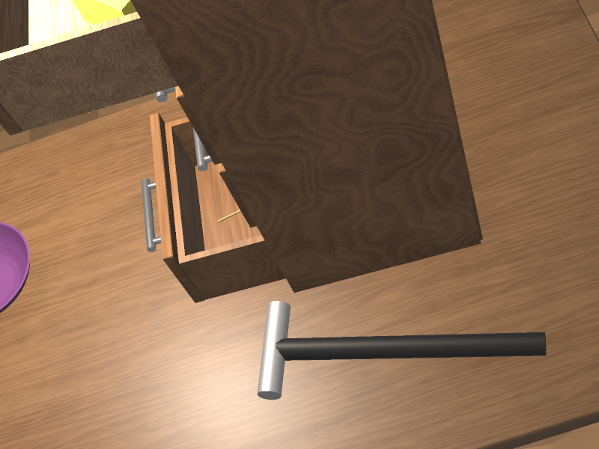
Say the depth of the hammer at column 377, row 347. Measure in centimetres. Leave out the unit. Answer: 115
depth check: pixel column 4, row 179 vs pixel column 338, row 227, which is farther Answer: pixel column 4, row 179
what depth is pixel column 102, row 15 at
Measure in centimetres. Leave out the unit. Answer: 97
